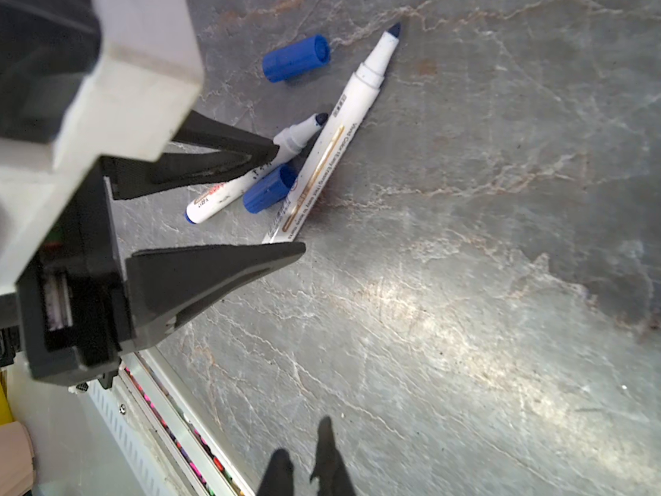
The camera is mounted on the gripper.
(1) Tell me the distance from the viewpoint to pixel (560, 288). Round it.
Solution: 14 cm
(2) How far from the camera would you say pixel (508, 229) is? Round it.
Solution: 15 cm
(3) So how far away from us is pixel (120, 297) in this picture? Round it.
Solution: 13 cm
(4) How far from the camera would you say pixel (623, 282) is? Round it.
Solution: 13 cm
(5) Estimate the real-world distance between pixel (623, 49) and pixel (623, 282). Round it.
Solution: 7 cm
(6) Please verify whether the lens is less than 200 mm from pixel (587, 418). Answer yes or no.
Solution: Yes
